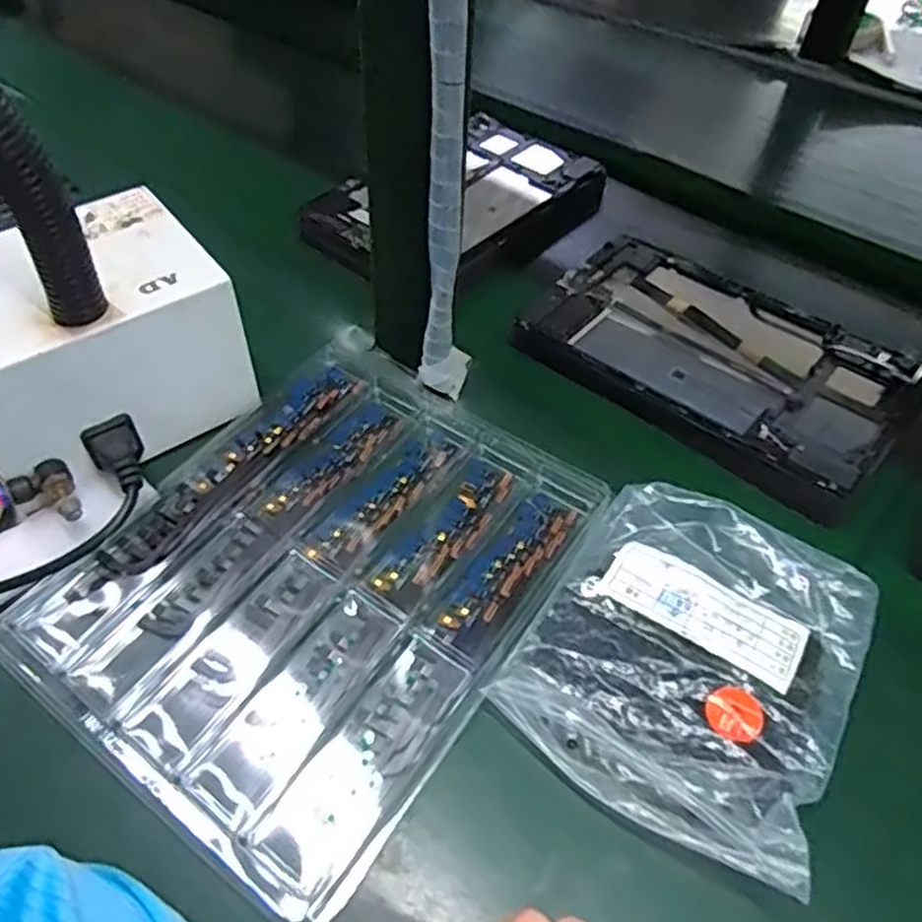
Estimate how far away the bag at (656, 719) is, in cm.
35.5
